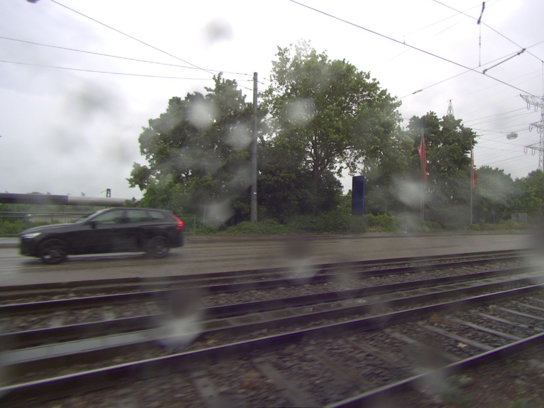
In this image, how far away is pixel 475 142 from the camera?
42.0 meters

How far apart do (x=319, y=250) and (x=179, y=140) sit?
54.1 feet

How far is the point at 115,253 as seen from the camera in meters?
12.1

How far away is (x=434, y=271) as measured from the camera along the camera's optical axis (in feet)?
31.6

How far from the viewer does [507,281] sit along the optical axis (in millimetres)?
7530

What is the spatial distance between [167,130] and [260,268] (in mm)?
20256

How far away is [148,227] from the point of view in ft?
36.7

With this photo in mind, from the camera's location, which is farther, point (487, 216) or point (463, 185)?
point (487, 216)

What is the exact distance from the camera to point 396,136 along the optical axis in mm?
24516

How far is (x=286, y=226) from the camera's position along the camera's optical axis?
24.7 meters

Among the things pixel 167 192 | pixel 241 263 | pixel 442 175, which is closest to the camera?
pixel 241 263

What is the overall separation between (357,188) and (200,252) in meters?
20.2

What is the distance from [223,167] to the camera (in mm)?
27785

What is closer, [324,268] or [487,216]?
[324,268]

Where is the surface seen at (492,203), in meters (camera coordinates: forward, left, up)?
(37.97, -25.94, 0.01)

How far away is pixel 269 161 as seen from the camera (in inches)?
973

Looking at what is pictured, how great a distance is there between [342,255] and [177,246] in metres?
5.82

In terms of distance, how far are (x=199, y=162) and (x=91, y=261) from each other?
1401 centimetres

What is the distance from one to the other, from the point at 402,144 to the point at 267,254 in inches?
688

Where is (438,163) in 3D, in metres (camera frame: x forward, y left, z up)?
(39.13, -19.99, 4.64)

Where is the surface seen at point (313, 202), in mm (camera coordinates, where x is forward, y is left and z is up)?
(27789, -3501, 83)

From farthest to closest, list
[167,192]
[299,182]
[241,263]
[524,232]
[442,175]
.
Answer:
[442,175], [524,232], [299,182], [167,192], [241,263]

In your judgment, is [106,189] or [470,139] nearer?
[106,189]
